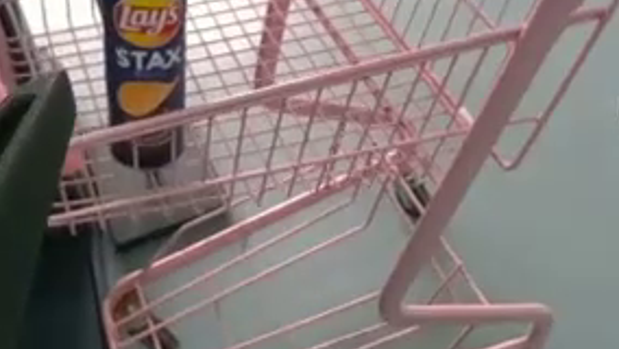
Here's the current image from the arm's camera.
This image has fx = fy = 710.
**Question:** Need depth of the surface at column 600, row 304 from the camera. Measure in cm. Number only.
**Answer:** 129.6

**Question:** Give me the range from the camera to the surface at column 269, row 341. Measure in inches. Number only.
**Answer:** 46.7

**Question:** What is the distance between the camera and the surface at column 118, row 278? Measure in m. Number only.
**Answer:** 1.181

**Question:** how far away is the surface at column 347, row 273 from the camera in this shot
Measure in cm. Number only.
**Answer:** 127.1

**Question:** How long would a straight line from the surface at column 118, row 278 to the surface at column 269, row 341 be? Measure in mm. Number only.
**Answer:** 267

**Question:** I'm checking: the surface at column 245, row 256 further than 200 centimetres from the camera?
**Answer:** no

